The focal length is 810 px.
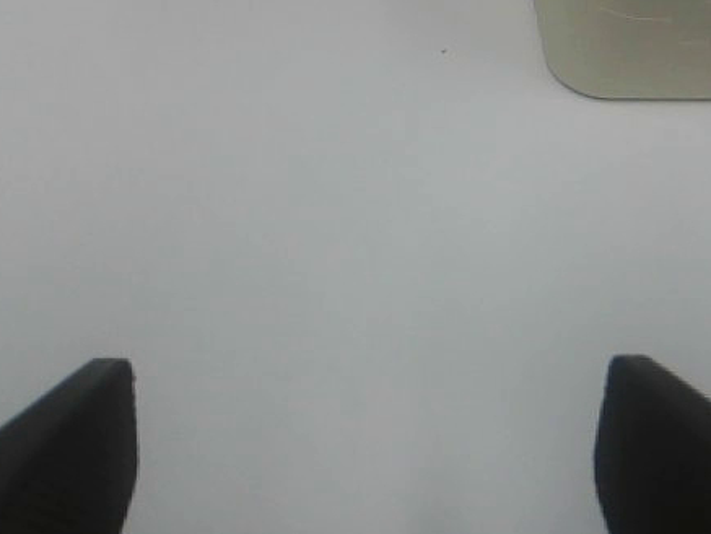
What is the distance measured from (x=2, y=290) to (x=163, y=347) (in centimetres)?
7.8

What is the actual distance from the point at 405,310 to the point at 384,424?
0.052 metres

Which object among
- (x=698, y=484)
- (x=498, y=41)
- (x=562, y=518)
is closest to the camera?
(x=698, y=484)

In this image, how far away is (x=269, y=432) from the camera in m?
0.334

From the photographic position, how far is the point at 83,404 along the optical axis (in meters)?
0.102

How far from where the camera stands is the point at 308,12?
1.469ft

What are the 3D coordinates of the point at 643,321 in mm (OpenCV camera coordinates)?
(126, 24, 359)

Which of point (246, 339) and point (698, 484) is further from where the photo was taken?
point (246, 339)

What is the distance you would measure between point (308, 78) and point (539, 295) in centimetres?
16.6

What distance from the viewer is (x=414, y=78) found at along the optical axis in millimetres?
425

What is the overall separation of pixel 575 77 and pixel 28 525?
14.87 inches

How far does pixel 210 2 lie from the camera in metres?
0.450

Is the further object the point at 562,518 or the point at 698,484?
the point at 562,518

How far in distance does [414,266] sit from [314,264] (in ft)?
0.148

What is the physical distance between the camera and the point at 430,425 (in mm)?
336

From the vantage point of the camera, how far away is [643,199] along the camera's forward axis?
39.0 cm

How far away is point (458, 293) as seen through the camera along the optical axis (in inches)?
14.36

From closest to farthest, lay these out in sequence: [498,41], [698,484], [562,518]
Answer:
[698,484] < [562,518] < [498,41]

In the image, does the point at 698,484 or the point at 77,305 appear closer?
the point at 698,484

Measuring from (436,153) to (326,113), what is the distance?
0.061 metres

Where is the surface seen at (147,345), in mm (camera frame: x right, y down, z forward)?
(-88, 33, 351)

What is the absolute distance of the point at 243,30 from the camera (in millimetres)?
440

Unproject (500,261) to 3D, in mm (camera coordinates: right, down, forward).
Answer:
(66, -3, 373)
